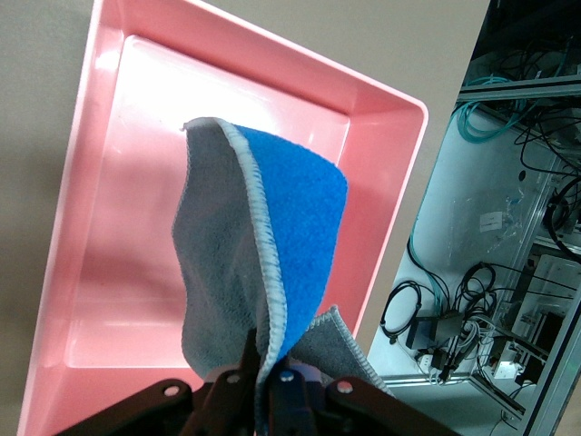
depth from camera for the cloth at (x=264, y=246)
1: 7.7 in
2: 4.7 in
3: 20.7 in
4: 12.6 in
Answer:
2
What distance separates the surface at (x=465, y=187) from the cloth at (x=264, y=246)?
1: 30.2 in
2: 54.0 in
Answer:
2
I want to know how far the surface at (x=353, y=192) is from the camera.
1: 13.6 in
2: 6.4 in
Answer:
1
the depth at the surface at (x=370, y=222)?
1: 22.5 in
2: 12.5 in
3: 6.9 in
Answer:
2
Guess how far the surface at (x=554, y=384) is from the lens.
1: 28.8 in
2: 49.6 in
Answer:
1
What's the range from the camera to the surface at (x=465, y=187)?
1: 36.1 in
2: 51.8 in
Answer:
2
